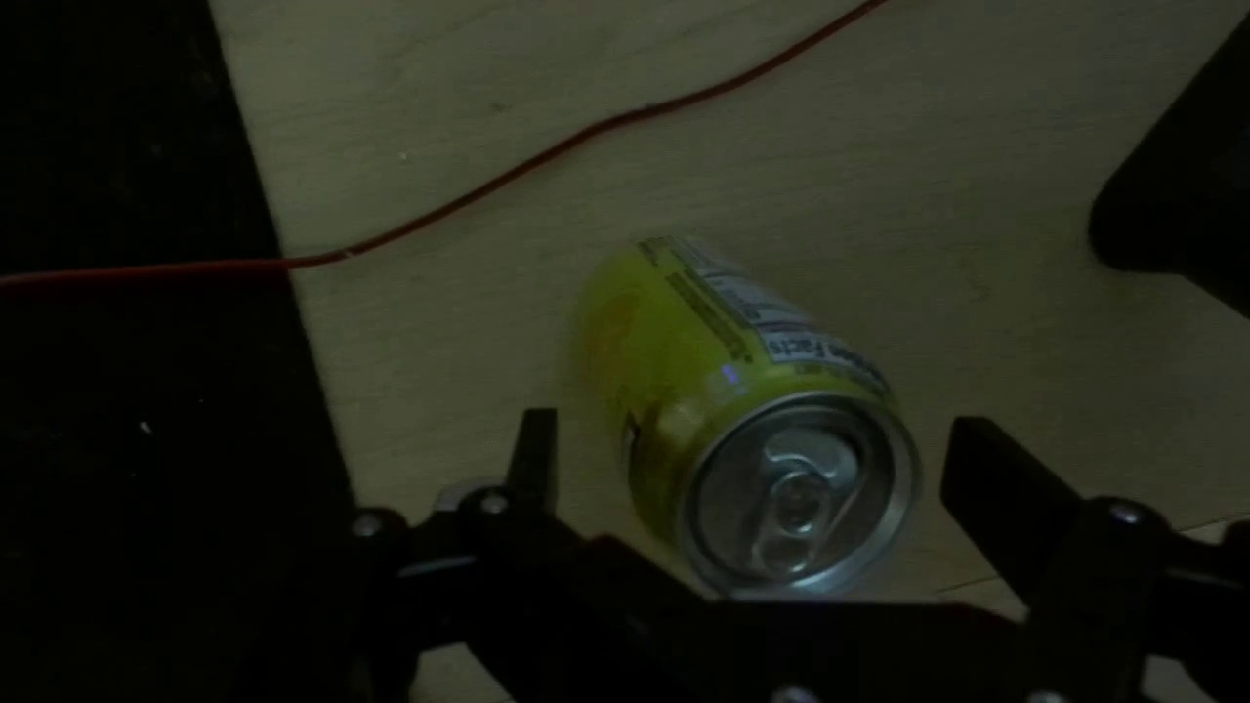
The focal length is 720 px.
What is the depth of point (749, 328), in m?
0.160
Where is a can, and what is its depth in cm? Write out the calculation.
Position in the image: (674, 362)
Edges: (640, 520), (819, 326)
Apparent size = sqrt((819 - 640)^2 + (520 - 326)^2) = 264 px
Real size ≈ 5.9 cm
Distance from the camera = focal length * real size / apparent size = 720 * 5.9 / 264 = 16.1 cm
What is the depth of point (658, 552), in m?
0.303
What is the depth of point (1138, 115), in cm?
26.2
